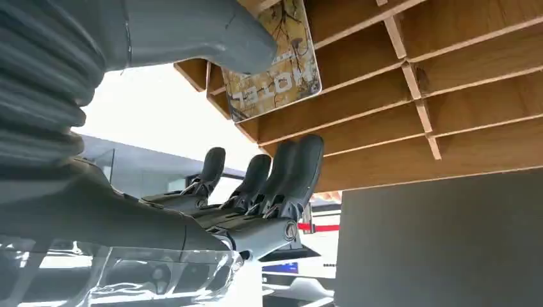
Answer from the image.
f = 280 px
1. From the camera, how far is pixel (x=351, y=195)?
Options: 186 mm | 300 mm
300 mm
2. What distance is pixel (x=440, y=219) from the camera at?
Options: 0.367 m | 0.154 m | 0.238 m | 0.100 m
0.238 m
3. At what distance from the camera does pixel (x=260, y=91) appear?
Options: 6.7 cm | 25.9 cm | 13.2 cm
13.2 cm
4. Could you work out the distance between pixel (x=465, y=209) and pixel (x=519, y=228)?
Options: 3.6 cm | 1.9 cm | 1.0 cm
3.6 cm
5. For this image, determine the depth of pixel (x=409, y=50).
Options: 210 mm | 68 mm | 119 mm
119 mm
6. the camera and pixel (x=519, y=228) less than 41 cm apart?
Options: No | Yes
Yes
